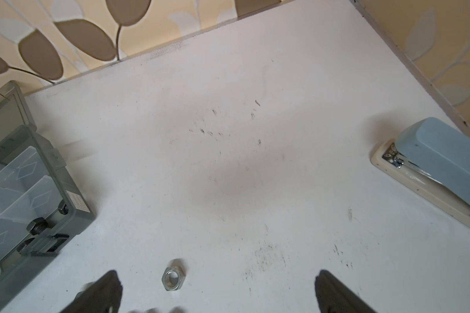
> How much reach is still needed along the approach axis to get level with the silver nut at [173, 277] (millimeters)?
approx. 102 millimeters
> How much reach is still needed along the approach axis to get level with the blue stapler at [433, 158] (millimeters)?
approx. 116 millimeters
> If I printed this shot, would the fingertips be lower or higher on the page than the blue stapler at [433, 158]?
lower
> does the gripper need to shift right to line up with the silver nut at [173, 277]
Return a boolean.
false
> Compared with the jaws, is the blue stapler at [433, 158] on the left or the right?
right
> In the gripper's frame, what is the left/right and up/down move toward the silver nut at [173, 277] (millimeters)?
left by 55 millimeters, then down by 134 millimeters
